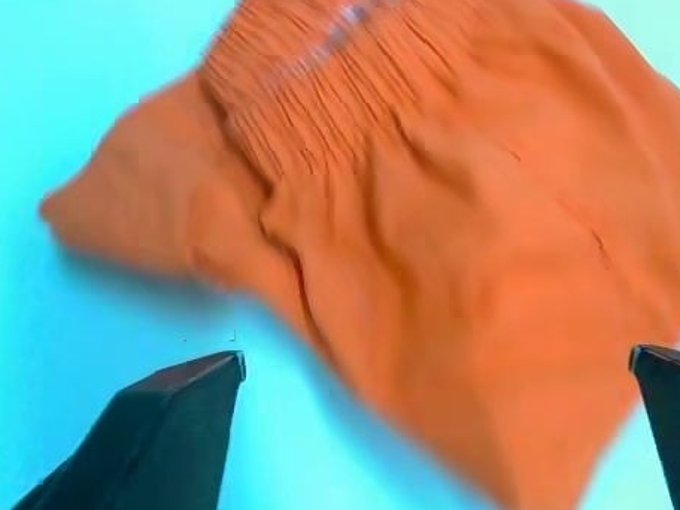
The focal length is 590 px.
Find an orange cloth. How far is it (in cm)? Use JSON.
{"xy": [470, 194], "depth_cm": 18.6}
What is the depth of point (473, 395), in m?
0.175
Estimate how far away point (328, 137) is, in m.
0.193
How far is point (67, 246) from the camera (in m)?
0.188
